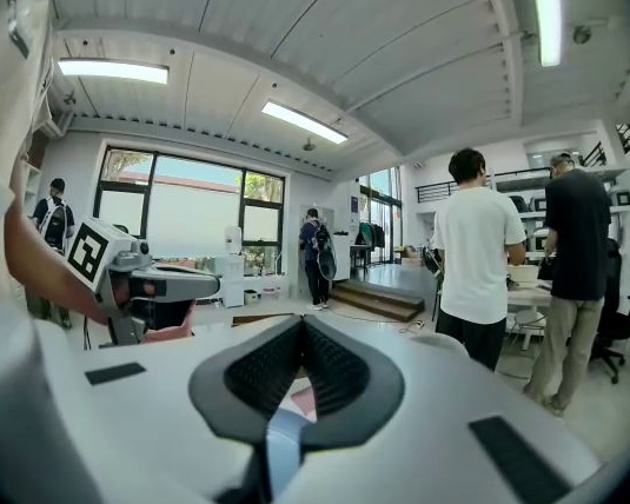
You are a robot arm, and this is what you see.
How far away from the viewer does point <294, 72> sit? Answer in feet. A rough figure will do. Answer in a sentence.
Point <294, 72> sits about 4 ft away.
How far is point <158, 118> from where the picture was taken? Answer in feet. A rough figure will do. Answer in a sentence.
I'd estimate 5 ft.
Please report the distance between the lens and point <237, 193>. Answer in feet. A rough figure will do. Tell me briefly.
Looks like 10 ft.
